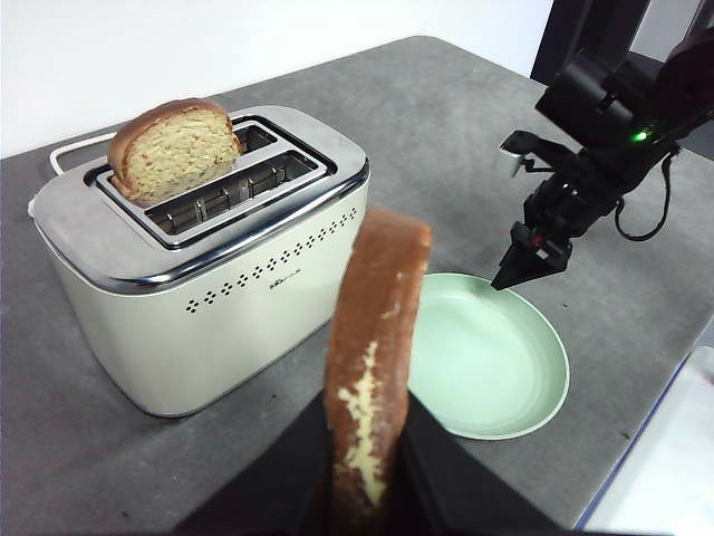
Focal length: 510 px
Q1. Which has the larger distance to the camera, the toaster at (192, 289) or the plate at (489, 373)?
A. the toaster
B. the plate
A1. B

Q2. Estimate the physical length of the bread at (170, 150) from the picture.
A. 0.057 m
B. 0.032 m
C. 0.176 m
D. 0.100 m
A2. D

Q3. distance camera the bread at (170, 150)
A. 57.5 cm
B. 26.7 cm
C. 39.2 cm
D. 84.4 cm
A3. C

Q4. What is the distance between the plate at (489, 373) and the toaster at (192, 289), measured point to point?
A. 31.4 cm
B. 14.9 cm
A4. A

